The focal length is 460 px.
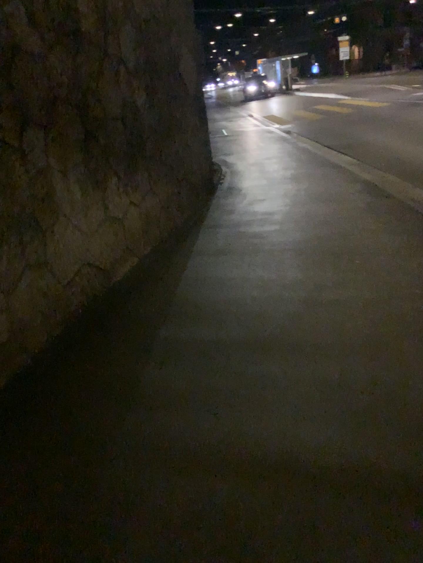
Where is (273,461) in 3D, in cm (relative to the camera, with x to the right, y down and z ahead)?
(26, 76, 189)

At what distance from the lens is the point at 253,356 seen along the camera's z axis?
8.63 feet

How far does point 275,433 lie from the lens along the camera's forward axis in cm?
205

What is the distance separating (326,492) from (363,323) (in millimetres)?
1344

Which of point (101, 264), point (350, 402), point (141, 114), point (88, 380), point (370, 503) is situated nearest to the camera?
point (370, 503)

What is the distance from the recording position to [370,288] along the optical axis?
3.30 meters

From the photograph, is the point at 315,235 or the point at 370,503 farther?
the point at 315,235

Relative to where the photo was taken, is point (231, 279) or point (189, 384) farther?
point (231, 279)

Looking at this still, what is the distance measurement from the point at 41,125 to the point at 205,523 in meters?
2.48

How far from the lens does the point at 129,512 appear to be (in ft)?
5.69

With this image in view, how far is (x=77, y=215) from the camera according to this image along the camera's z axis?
3324 millimetres

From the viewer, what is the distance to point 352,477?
70.1 inches

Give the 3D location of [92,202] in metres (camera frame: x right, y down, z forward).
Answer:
(-0.90, -0.56, 3.54)

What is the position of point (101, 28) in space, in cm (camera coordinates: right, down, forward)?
(-86, -196, 368)

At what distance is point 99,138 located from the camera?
11.9 feet

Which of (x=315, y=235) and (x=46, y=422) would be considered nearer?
(x=46, y=422)

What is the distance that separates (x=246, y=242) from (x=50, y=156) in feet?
6.60

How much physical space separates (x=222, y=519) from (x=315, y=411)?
70cm

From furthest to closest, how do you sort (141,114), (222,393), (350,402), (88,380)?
(141,114) > (88,380) > (222,393) > (350,402)

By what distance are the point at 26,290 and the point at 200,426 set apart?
140 centimetres

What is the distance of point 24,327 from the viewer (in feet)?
9.11

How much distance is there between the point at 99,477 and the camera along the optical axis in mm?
1906

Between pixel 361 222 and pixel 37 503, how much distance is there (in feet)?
12.5
